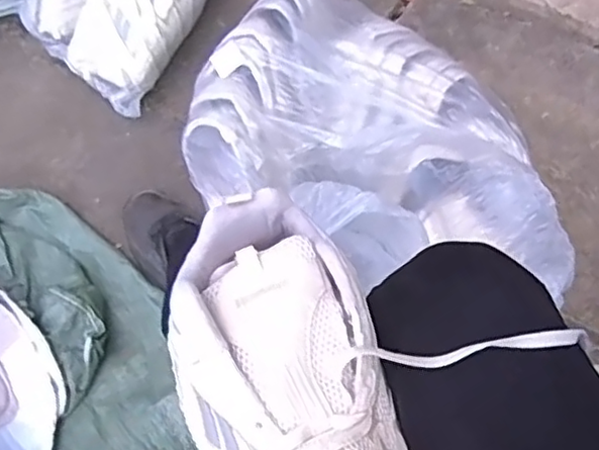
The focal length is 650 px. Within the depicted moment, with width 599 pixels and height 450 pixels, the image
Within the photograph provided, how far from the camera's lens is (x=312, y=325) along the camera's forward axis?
1.170ft

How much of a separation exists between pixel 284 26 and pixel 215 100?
164 millimetres

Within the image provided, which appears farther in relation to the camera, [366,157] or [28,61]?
[28,61]

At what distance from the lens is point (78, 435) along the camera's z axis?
0.793 m

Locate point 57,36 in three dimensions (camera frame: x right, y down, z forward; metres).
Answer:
(-0.374, -0.290, 1.053)

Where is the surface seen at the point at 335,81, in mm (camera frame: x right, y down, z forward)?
(50, -191, 882)

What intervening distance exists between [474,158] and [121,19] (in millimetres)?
576

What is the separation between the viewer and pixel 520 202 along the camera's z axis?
2.308 feet

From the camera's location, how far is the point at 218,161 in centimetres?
83.0

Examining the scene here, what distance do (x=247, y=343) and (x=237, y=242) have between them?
0.083 meters

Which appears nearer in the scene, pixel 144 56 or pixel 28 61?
pixel 144 56

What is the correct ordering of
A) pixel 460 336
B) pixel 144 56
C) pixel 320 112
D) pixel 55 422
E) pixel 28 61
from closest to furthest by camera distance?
pixel 460 336, pixel 55 422, pixel 320 112, pixel 144 56, pixel 28 61

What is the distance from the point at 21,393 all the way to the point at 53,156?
382mm

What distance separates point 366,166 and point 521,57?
1.444ft

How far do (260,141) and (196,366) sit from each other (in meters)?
0.527

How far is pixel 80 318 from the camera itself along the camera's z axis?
0.819m

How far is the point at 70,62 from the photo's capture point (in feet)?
3.427

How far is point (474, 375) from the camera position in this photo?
0.372 meters

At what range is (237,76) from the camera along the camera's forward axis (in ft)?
2.930

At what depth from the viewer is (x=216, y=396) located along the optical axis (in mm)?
353

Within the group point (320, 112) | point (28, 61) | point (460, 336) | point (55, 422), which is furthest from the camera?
point (28, 61)

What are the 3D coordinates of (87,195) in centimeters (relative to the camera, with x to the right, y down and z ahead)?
(-31.0, -4.2, 98.3)
